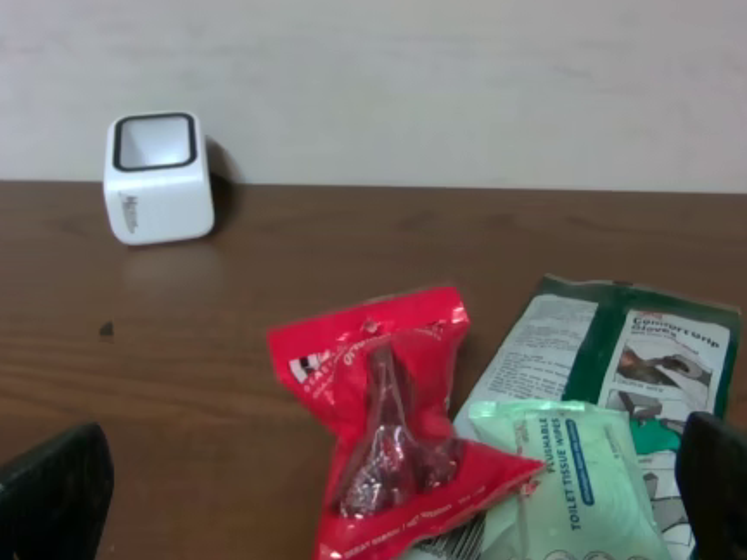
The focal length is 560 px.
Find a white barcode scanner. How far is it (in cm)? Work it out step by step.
Pixel: (154, 177)
Opposite edges: (105, 184), (208, 171)
Apparent size = sqrt((208 - 105)**2 + (184 - 171)**2) = 104 px
Physical size ~ 8.4 cm
Distance from the camera = focal length * physical size / apparent size = 560 * 8.4 / 104 = 45.2 cm
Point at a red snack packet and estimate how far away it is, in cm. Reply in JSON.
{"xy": [362, 360], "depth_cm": 27.4}
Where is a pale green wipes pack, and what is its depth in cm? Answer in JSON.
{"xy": [573, 528], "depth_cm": 22.3}
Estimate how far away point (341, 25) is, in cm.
52.8
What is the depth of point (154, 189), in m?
0.469
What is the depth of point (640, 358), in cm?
32.8
